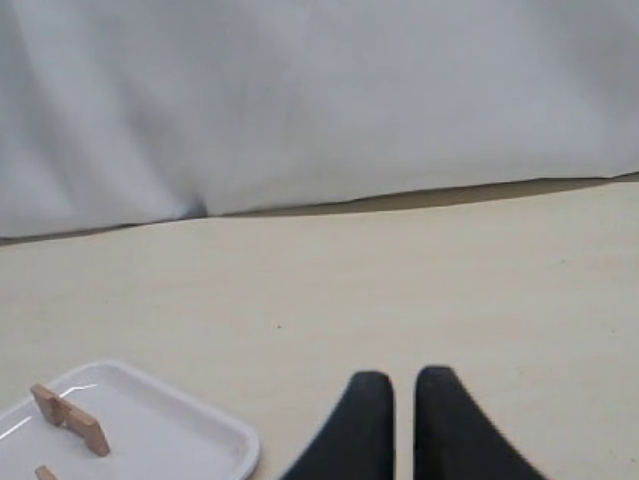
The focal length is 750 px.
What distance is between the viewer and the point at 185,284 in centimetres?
62.8

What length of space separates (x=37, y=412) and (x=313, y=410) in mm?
190

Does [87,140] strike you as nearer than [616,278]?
No

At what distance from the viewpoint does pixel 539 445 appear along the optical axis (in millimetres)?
385

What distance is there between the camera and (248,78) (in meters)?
0.653

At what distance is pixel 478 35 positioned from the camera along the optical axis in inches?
23.51

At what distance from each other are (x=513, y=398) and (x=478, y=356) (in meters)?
0.047

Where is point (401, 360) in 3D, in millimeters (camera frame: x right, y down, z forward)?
(53, 78, 476)

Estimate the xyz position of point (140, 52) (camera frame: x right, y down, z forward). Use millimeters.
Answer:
(-154, -162, 665)

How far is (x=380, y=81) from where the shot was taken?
2.065ft

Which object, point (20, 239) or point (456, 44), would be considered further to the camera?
point (20, 239)

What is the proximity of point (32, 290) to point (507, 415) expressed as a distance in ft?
1.449

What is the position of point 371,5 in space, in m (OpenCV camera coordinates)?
(0.042, -0.189, 0.604)

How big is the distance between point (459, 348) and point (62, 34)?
1.452 feet

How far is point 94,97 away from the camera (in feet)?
2.276

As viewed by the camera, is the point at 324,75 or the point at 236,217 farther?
the point at 236,217

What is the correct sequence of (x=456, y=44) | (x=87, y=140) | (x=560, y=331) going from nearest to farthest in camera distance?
(x=560, y=331) → (x=456, y=44) → (x=87, y=140)

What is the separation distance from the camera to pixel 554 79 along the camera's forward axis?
23.78 inches

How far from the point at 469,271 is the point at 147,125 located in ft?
1.077

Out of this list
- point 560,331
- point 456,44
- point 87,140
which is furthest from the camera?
point 87,140

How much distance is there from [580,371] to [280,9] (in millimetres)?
375

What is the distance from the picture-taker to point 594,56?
588 mm

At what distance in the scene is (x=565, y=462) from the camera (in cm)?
37.2
